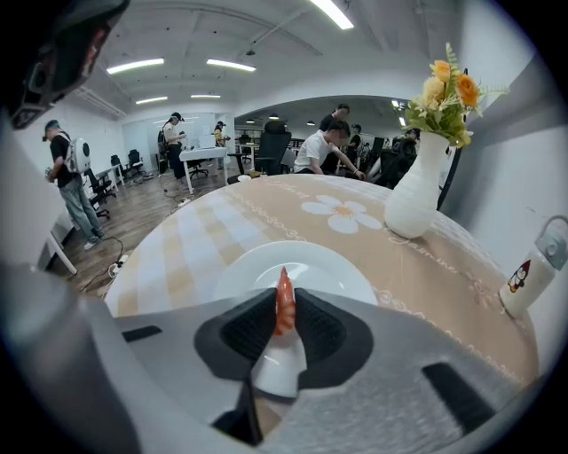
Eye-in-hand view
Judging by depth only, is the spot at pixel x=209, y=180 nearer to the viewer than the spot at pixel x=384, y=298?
no

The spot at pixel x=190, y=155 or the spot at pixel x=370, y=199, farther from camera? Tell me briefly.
The more distant is the spot at pixel x=190, y=155.

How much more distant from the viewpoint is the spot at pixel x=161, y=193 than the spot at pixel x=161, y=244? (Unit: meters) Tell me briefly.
The spot at pixel x=161, y=193 sits 2.1 m further back.

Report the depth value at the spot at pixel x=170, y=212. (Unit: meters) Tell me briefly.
It's 1.6 m away.

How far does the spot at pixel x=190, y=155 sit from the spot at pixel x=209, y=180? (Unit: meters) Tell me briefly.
I'd say 1.1 m.

